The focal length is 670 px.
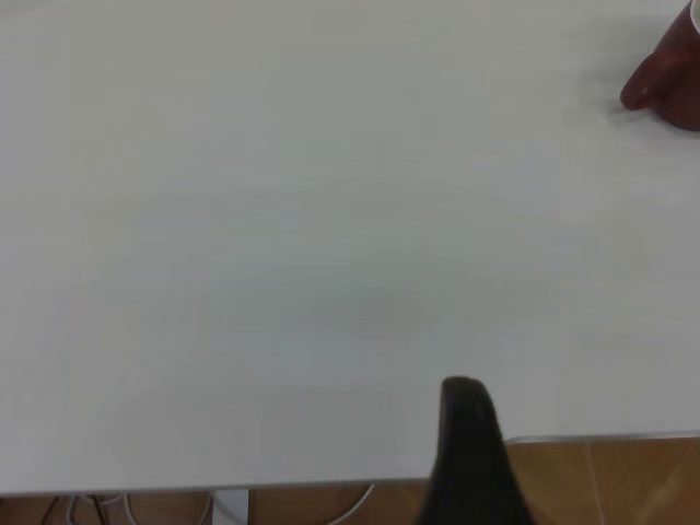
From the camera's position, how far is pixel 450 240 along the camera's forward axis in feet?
1.68

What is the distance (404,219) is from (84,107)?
0.952 feet

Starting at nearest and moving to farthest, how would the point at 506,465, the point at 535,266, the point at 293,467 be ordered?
the point at 506,465 < the point at 293,467 < the point at 535,266

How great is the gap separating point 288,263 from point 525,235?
0.596ft

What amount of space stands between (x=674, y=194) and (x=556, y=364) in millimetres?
178

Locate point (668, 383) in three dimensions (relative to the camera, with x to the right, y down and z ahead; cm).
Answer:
(21.1, 7.7, 45.8)

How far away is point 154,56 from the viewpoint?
0.60 m

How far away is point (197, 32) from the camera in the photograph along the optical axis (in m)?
0.61

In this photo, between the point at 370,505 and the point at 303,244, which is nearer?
the point at 303,244

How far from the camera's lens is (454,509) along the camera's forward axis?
84mm

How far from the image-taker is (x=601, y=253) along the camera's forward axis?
503 mm

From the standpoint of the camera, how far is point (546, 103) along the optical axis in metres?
0.57

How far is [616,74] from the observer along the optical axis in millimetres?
585

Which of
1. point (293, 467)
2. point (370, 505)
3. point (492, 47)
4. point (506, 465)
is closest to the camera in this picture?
point (506, 465)

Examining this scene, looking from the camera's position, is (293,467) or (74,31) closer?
(293,467)

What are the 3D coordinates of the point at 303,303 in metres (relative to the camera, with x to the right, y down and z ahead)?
(-0.039, 0.024, 0.488)

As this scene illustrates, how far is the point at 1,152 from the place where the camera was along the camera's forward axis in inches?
21.77

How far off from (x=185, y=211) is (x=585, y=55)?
372mm

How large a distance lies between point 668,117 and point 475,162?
0.16 meters

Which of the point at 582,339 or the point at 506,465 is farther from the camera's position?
the point at 582,339

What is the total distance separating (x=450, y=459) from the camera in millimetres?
97

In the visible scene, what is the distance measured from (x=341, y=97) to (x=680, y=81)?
10.50 inches

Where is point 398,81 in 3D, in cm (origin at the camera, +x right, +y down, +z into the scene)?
(3.6, -16.5, 58.4)
